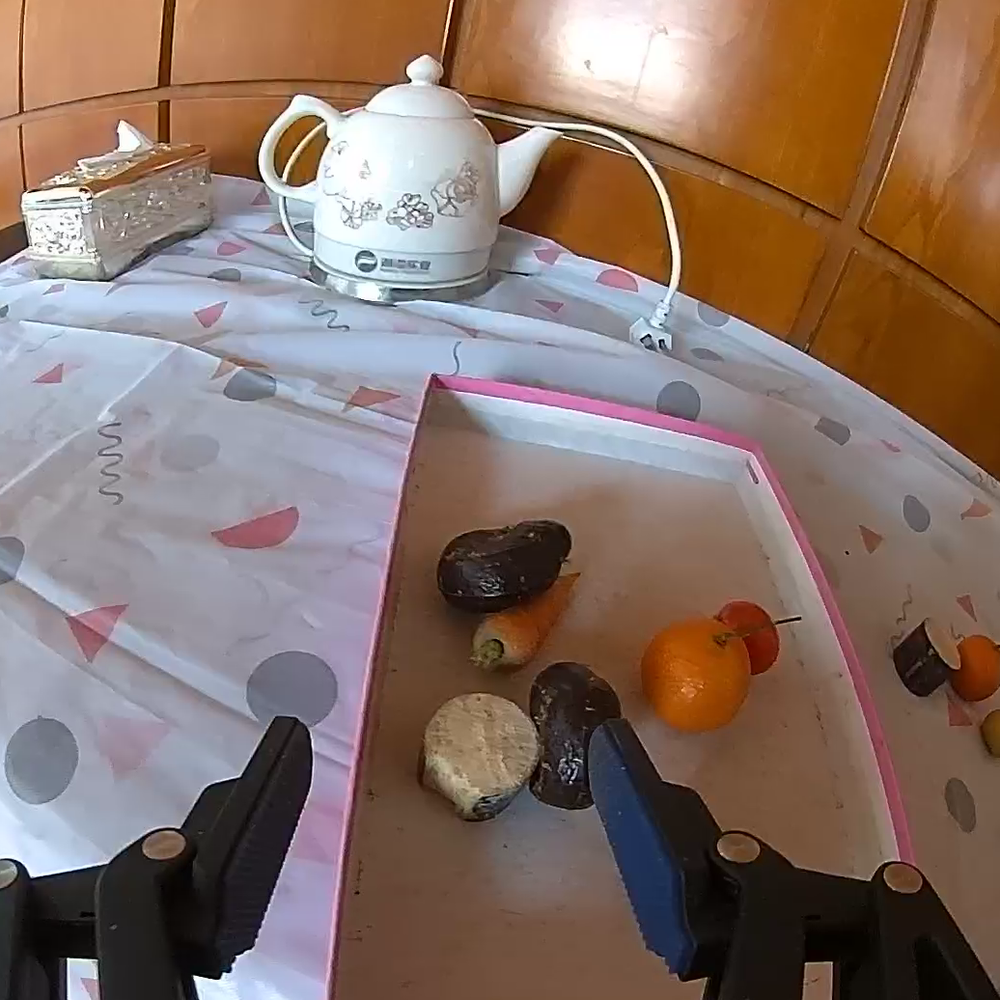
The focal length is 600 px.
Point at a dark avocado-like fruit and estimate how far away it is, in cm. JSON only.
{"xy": [503, 567], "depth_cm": 19.8}
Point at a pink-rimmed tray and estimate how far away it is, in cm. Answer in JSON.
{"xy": [549, 961], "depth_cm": 14.2}
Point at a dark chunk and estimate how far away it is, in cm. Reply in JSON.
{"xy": [572, 734], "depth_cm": 15.4}
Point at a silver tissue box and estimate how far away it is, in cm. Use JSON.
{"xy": [114, 208], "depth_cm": 38.4}
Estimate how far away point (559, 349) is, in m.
0.350
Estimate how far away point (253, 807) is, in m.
0.080
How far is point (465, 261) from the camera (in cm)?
41.3
